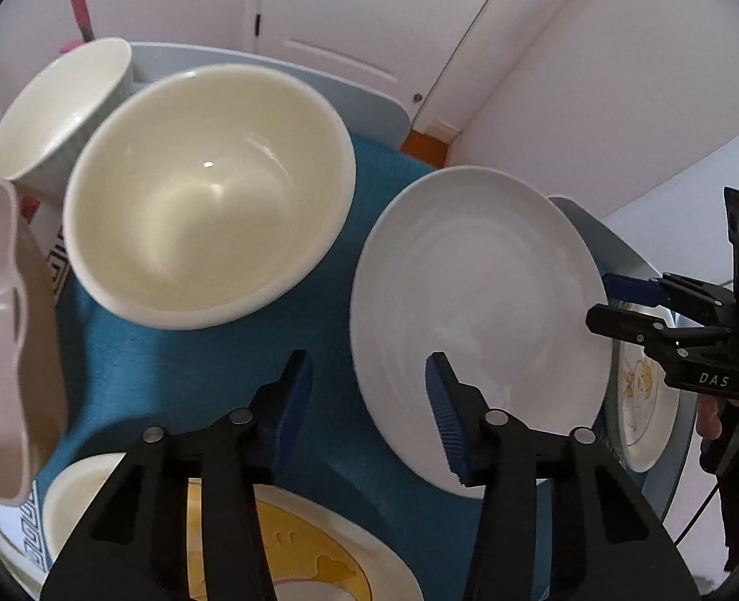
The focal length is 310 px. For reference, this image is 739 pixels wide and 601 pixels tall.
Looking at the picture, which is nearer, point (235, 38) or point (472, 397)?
point (472, 397)

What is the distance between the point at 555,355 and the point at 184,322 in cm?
23.0

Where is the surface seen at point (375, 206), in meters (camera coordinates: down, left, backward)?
(-0.067, -0.004, -0.211)

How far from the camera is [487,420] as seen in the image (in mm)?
77

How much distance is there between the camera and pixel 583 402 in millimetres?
170

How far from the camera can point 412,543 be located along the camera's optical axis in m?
0.172

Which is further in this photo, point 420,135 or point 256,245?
point 420,135

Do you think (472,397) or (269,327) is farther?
(269,327)

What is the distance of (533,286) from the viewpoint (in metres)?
0.207

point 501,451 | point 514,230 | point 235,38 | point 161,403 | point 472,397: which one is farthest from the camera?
point 235,38

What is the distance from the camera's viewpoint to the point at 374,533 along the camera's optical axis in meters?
0.167

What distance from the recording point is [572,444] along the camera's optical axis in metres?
0.066

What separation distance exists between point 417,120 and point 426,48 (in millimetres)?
350

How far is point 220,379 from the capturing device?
16.3 cm

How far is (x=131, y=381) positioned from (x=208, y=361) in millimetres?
58

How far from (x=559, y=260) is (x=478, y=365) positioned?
10.4 centimetres

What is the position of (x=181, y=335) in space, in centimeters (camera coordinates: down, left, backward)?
(2.2, 11.4, -16.0)

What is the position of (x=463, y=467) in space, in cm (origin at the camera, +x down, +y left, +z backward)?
(4.5, -2.5, -7.1)

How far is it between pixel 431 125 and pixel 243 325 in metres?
1.210

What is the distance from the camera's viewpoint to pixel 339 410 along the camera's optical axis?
180 millimetres

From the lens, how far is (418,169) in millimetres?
232

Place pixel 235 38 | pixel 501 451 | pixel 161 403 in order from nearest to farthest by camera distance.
pixel 501 451, pixel 161 403, pixel 235 38

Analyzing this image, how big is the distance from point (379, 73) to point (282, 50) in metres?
0.404
